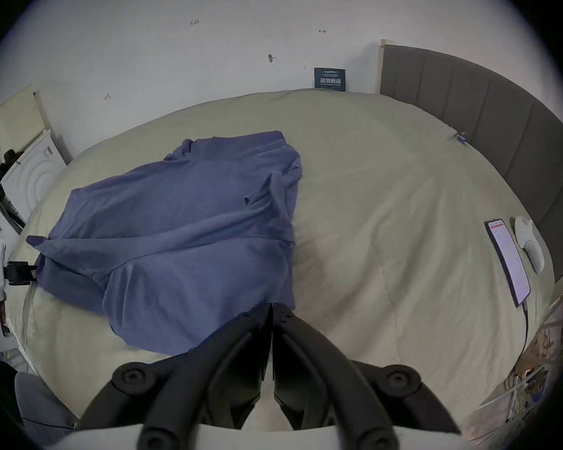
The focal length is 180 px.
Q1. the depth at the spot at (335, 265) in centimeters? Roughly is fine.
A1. about 17 centimeters

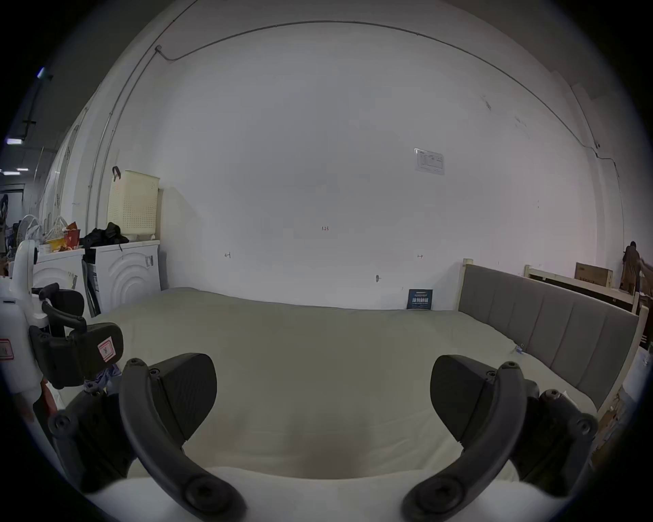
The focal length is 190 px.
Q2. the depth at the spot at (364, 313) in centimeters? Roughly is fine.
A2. about 103 centimeters

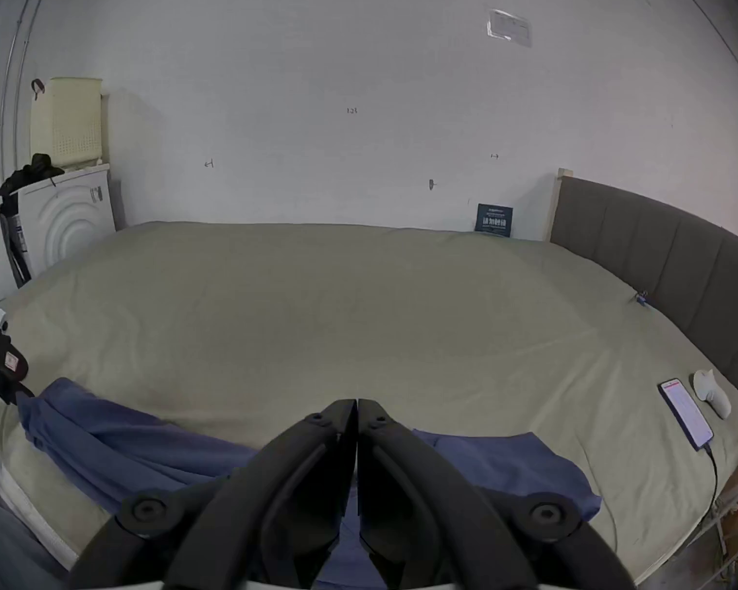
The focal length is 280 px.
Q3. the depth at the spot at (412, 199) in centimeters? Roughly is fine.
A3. about 109 centimeters

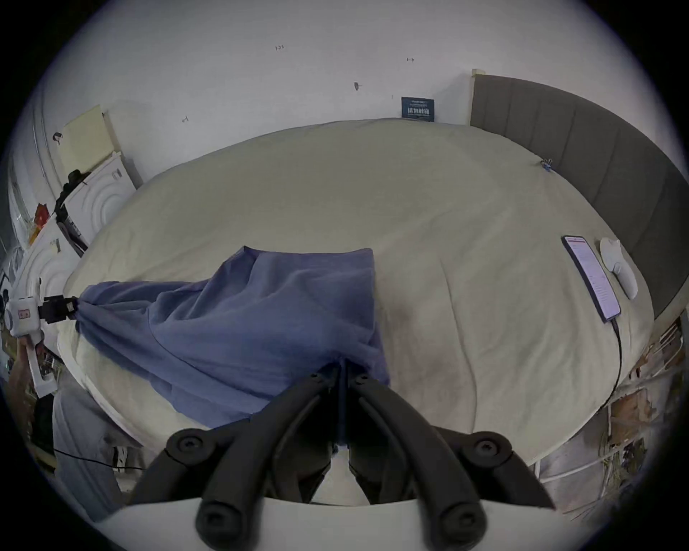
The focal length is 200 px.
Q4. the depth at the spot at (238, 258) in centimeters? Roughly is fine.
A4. about 21 centimeters

